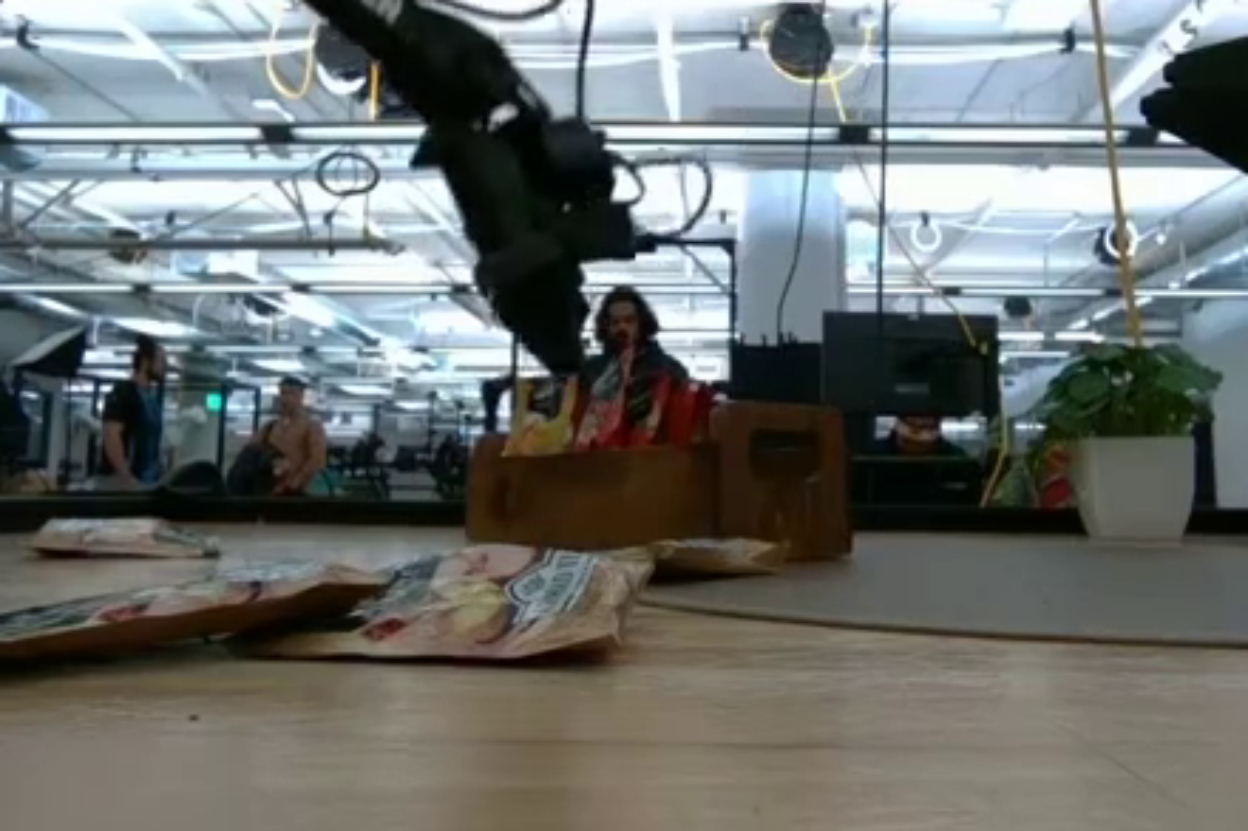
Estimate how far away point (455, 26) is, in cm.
63.1
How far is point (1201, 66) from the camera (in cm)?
38.3
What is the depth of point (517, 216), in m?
0.651
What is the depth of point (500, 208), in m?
0.651
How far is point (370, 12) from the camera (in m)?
0.606
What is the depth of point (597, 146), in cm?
72.7
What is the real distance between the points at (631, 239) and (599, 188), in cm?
10.3
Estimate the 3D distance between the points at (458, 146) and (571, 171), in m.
0.088
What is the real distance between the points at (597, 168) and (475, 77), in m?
0.120
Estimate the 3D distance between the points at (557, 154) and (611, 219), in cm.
8.5
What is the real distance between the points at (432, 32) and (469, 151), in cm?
8.1
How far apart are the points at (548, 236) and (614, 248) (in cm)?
9.4
